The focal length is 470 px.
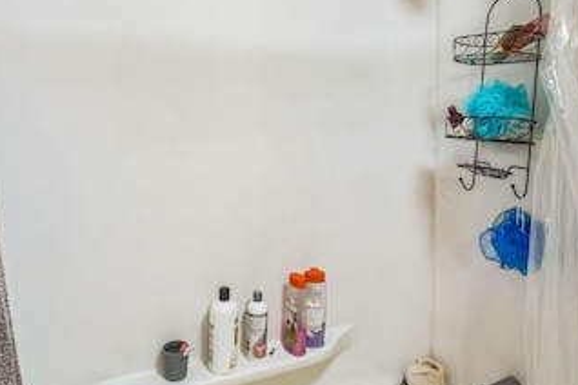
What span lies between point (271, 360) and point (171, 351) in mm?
282

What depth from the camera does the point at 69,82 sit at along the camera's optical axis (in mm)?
1079

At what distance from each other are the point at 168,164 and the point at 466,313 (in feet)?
3.42

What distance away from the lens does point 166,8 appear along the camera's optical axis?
3.72 feet

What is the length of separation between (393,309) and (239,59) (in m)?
0.96

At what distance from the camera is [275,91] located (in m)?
1.31

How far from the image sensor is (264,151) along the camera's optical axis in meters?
1.33

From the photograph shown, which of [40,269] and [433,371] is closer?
[40,269]

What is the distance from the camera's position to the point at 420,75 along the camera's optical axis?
153 centimetres

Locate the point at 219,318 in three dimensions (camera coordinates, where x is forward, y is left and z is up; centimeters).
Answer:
(129, 18, -31)

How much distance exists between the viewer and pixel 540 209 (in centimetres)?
106

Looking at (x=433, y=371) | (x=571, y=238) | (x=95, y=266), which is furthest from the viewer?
(x=433, y=371)

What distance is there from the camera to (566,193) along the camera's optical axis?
39.0 inches

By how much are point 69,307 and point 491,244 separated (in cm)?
110

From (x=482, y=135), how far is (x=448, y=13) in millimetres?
456

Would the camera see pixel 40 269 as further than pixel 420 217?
No

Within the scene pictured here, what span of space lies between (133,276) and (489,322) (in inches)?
41.1

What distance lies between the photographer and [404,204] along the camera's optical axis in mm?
1579

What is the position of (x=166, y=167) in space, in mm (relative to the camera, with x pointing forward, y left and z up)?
(1216, 318, 71)

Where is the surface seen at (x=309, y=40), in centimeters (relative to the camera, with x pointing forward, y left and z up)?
(133, -6, 45)

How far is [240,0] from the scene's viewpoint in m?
1.21

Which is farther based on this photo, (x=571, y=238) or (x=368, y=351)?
(x=368, y=351)

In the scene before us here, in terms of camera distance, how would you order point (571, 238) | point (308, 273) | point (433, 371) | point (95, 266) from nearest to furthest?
point (571, 238) < point (95, 266) < point (308, 273) < point (433, 371)
